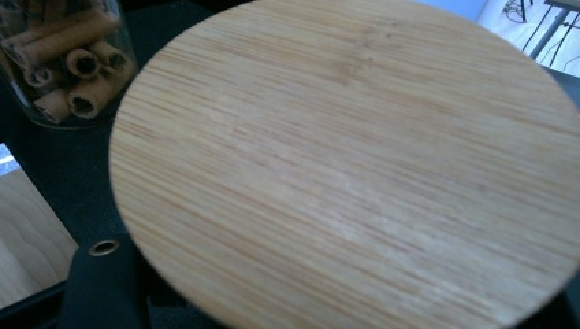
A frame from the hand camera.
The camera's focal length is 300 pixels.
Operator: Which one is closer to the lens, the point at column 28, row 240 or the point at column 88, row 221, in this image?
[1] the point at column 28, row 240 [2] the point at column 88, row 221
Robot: 2
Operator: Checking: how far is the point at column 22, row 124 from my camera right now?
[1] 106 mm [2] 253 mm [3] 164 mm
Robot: 3
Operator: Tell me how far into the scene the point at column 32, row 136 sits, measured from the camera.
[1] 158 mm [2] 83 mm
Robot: 1
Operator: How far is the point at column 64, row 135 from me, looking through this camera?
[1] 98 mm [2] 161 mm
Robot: 2
